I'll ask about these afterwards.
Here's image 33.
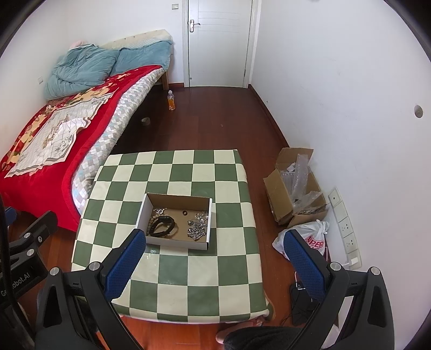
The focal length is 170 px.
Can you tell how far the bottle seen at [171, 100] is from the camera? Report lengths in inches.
62.4

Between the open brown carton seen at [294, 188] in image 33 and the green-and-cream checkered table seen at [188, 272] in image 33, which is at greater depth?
open brown carton

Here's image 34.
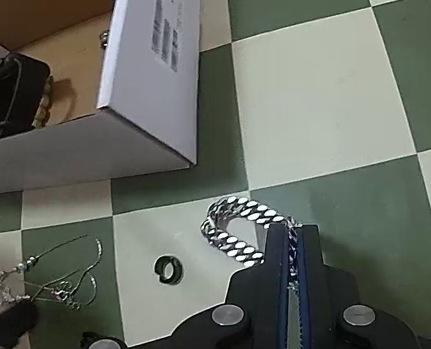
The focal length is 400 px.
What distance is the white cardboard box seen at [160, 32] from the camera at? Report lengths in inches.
6.5

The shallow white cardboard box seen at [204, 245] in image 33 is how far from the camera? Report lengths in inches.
14.5

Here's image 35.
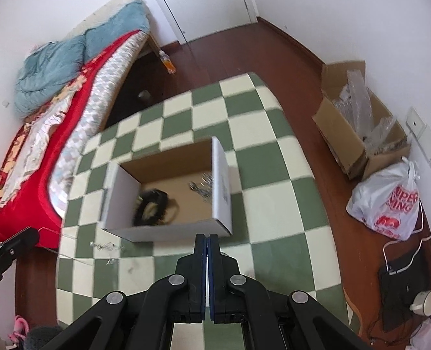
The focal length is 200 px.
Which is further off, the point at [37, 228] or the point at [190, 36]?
point at [190, 36]

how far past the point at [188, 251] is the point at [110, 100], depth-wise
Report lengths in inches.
21.0

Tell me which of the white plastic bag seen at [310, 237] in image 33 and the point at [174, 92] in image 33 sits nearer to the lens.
white plastic bag seen at [310, 237] in image 33

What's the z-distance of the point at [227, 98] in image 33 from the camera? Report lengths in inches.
74.9

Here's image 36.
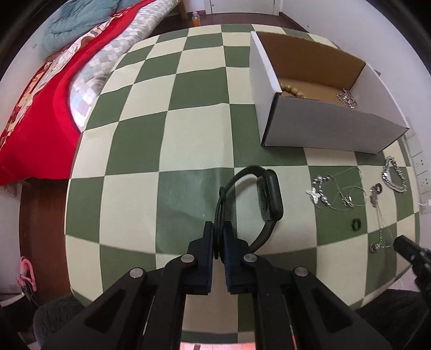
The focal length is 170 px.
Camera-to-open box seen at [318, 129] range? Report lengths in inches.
4.9

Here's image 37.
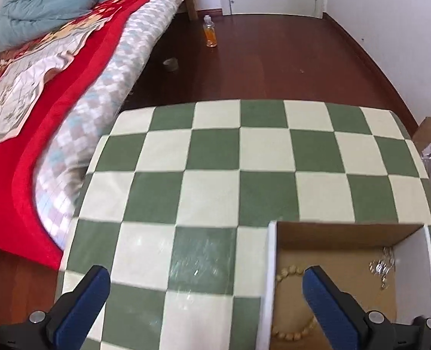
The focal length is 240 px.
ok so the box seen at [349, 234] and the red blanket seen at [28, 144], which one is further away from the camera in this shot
red blanket

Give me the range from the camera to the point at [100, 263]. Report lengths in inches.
10.1

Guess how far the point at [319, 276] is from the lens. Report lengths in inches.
3.6

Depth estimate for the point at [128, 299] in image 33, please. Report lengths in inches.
12.0

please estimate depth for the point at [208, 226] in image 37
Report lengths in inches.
10.8

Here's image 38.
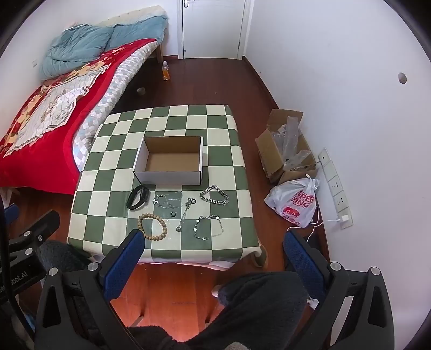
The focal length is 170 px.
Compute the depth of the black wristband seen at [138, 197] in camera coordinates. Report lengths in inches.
17.1

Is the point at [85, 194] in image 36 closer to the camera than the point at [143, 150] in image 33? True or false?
True

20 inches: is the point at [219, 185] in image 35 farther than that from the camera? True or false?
False

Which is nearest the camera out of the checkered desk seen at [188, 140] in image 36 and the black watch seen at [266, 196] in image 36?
black watch

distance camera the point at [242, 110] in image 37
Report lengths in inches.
14.9

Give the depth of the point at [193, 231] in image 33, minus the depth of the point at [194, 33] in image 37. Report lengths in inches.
-46.4

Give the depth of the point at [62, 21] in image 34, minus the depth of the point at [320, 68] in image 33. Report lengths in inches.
-16.5

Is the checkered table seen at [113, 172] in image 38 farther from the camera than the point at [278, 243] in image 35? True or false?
True

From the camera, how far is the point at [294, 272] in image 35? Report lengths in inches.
8.5

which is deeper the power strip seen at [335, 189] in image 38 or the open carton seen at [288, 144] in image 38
open carton

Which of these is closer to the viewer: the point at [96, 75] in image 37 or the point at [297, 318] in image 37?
point at [297, 318] in image 37

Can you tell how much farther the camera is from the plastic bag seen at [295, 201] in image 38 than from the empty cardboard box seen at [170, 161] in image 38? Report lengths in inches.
10.3

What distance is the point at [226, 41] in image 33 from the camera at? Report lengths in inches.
62.0

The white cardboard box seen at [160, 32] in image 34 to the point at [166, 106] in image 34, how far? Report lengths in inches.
1.3

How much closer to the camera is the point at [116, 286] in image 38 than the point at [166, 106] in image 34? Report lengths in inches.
4.1

